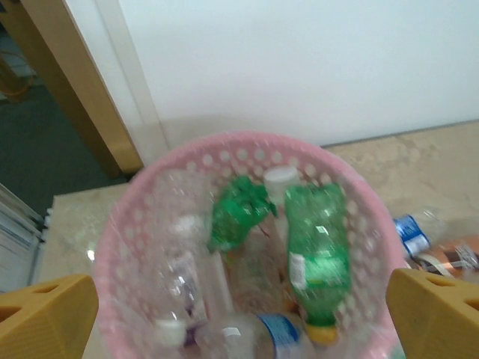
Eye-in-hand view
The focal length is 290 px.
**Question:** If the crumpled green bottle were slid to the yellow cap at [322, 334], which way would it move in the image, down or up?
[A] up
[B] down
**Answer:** [B]

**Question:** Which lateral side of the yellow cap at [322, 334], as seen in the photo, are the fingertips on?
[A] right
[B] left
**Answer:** [B]

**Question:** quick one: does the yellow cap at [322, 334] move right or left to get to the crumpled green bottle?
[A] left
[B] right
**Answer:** [A]

